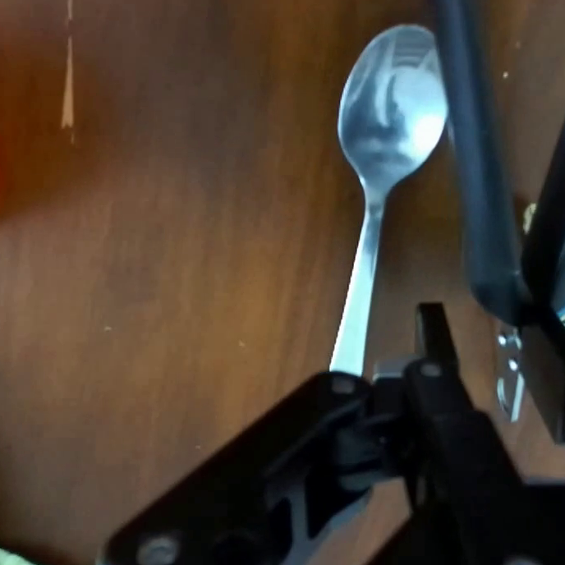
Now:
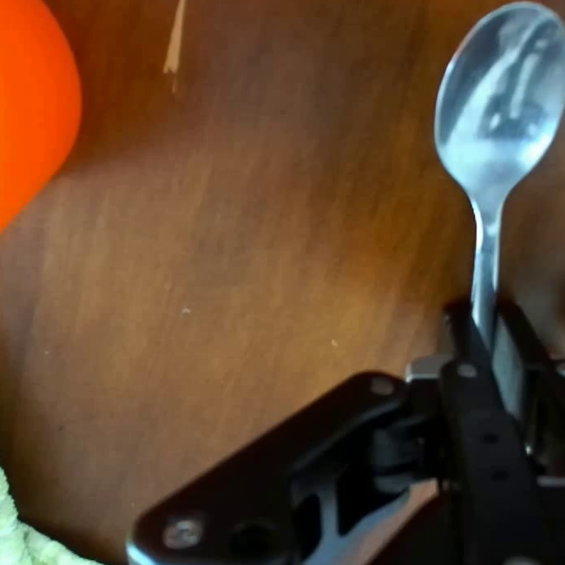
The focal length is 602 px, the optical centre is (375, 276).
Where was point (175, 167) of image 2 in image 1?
[81, 205]
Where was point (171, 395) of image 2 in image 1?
[104, 406]
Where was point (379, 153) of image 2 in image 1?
[253, 177]
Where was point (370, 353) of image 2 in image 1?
[274, 349]
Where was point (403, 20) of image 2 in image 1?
[254, 67]
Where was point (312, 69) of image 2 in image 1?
[185, 113]
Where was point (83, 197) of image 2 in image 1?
[5, 239]
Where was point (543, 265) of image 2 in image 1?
[410, 257]
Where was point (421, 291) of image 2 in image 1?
[309, 290]
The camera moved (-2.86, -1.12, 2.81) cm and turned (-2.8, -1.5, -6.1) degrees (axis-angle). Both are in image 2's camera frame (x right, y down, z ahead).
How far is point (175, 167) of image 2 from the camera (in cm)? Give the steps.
Same point in image 1: (81, 205)
Lens distortion: small
Corrected for the turn = (81, 205) rotated by (2.8, 1.5, 6.1) degrees = (109, 146)
Shift in x = 109 - 175 = -66 px
Pixels from centre = 109 - 375 = -266 px
Depth = (focal length × move right - pixels from centre × move ahead) / shift = (602 × (-2.86) - (-266) × 2.81) / (-66) = (-1721.72 - (-747.46)) / (-66) = -974.26 / (-66) = 14.8 cm
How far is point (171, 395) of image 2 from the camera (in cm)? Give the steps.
Same point in image 1: (104, 406)
Lens distortion: small
Corrected for the turn = (104, 406) rotated by (2.8, 1.5, 6.1) degrees = (114, 346)
Shift in x = 114 - 171 = -57 px
Pixels from centre = 114 - 375 = -261 px
Depth = (focal length × move right - pixels from centre × move ahead) / shift = (602 × (-2.86) - (-261) × 2.81) / (-57) = (-1721.72 - (-733.41)) / (-57) = -988.31 / (-57) = 17.3 cm
